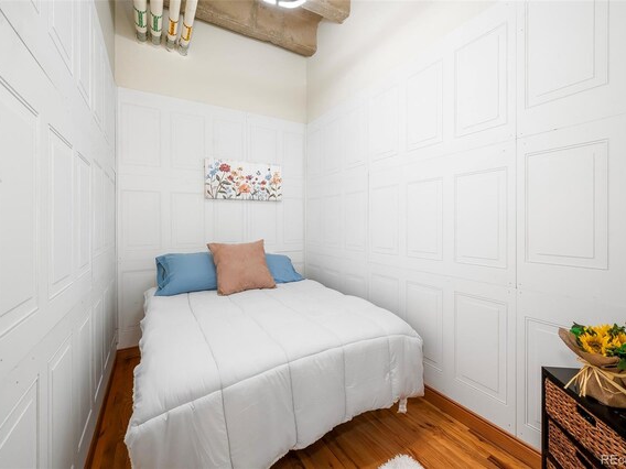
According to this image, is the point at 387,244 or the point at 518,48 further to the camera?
the point at 387,244

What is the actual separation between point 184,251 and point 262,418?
83.2 inches

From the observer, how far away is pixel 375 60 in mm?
2413

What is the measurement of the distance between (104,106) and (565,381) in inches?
118

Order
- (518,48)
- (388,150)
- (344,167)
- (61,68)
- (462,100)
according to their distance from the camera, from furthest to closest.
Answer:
(344,167) → (388,150) → (462,100) → (518,48) → (61,68)

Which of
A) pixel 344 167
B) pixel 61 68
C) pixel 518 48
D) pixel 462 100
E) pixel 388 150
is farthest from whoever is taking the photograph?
pixel 344 167

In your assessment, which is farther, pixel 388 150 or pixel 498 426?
pixel 388 150

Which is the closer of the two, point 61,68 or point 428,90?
point 61,68

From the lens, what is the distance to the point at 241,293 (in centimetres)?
240

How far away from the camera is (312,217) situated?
3384mm

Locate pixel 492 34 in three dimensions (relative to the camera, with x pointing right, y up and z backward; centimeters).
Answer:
(101, 112, -156)

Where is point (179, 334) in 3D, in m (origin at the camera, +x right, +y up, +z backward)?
(-0.71, -0.53, -1.53)

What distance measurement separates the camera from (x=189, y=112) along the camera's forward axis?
292 cm

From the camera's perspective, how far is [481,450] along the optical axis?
1.51 metres

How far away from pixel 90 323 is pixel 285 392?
1155 mm

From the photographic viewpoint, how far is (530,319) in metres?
1.43

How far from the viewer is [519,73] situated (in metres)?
1.45

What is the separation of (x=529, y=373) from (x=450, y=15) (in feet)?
7.10

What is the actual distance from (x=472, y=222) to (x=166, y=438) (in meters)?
1.82

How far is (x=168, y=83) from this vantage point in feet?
9.34

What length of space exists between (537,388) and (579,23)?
5.67 feet

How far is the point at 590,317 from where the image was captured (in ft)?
4.01

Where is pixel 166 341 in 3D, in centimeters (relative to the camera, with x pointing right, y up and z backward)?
(-73, -54, -143)
